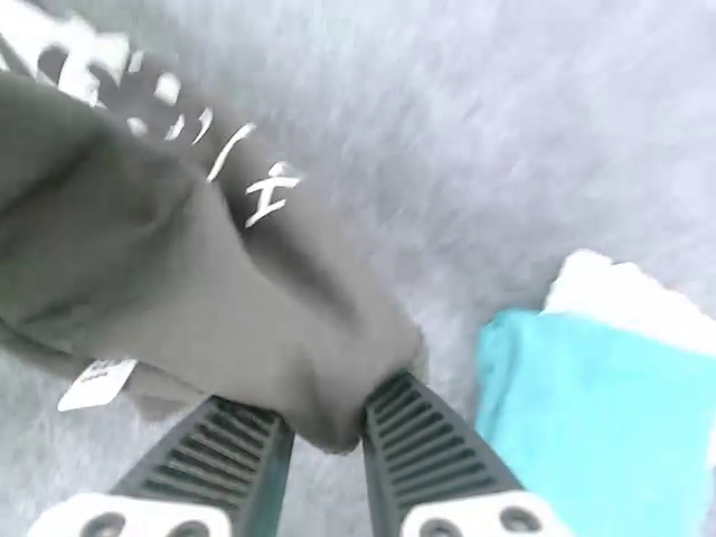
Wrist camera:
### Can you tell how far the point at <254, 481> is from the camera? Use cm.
9.2 cm.

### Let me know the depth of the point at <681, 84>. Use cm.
35.4 cm.

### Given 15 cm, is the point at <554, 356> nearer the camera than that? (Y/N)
N.

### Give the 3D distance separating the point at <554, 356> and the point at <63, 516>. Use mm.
268 mm.

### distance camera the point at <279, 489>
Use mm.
109 mm.

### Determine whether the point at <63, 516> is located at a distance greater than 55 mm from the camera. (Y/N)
Y.

